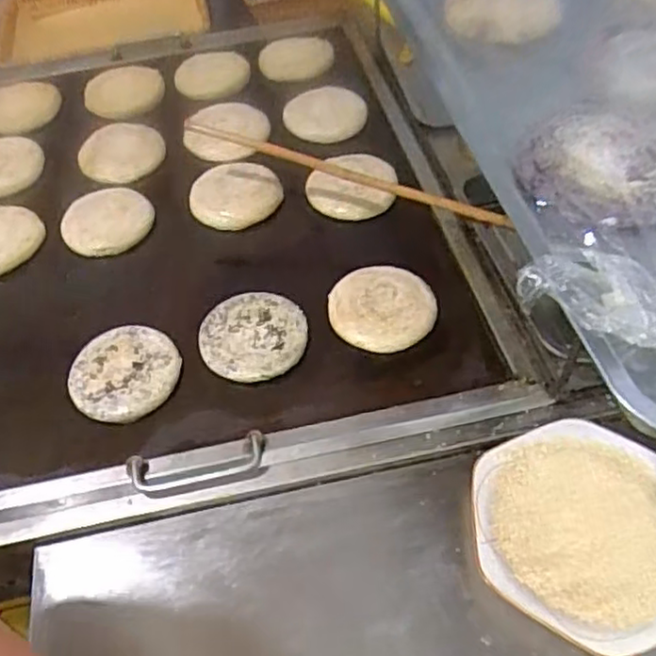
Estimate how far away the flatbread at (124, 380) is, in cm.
78.5
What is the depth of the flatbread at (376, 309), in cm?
82.0
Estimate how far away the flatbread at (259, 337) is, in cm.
80.4
